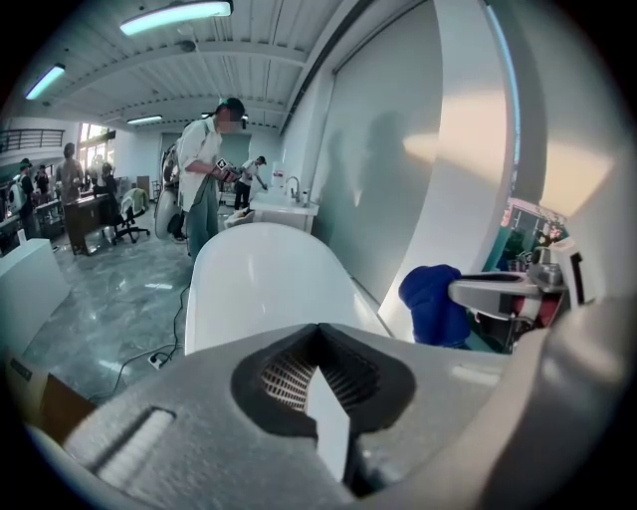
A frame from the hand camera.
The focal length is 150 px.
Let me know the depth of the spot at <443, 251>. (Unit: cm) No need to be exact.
The depth is 34 centimetres.
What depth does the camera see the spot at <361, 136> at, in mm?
Roughly 911 millimetres.
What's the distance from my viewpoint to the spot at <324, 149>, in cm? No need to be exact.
About 148 centimetres.
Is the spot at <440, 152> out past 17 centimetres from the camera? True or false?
true
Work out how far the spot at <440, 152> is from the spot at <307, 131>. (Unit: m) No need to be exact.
That's roughly 1.84 metres.
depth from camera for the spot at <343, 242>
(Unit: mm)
Around 1091 millimetres.
